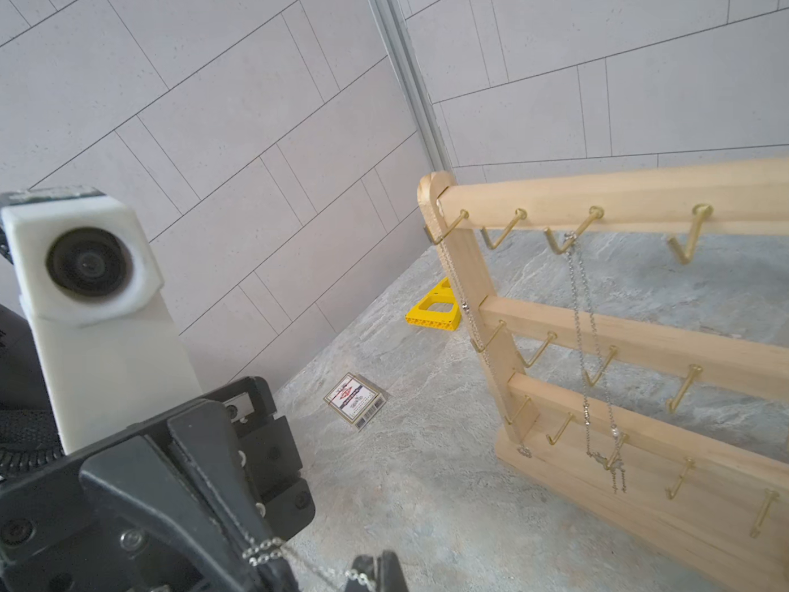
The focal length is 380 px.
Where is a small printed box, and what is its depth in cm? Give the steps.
Pixel: (357, 399)
Edges: (341, 415), (370, 383)
Apparent size = √((370 - 341)² + (415 - 383)²) = 43 px
Actual size ≈ 6.2 cm
Depth = focal length · actual size / apparent size = 380 · 6.2 / 43 = 54.8 cm
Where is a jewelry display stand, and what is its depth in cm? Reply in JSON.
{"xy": [787, 552], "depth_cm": 26.2}
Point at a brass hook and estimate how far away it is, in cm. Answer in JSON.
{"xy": [701, 210], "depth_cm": 15.1}
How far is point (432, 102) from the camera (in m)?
0.753
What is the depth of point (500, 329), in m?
0.301
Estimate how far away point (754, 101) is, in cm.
41.5
